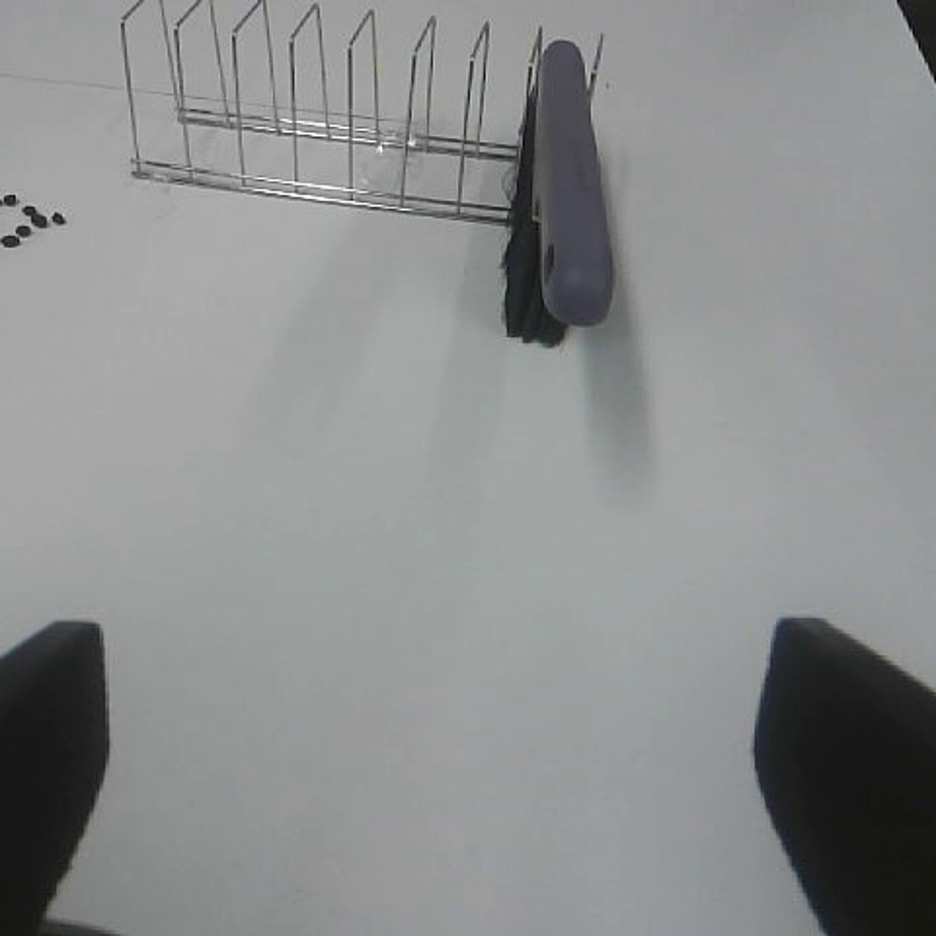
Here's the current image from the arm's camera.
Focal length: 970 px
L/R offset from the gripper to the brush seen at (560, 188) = right: 2.5 inches
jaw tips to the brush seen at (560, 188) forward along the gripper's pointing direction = 13.3 inches
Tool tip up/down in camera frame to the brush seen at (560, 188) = up
